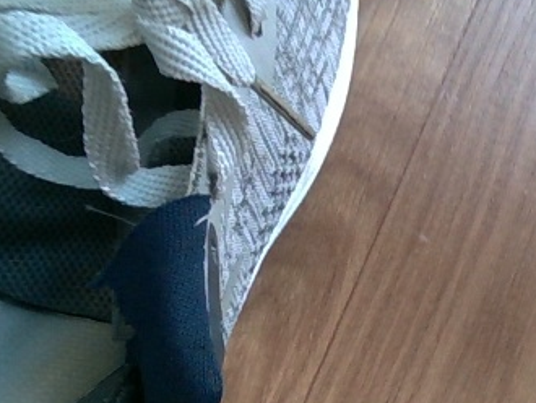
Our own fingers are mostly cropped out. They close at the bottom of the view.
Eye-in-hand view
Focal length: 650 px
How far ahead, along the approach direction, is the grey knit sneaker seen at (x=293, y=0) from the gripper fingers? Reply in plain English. Estimated 74 millimetres.
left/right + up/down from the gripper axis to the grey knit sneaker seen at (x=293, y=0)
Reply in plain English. Go 23 millimetres to the left and 45 millimetres up.
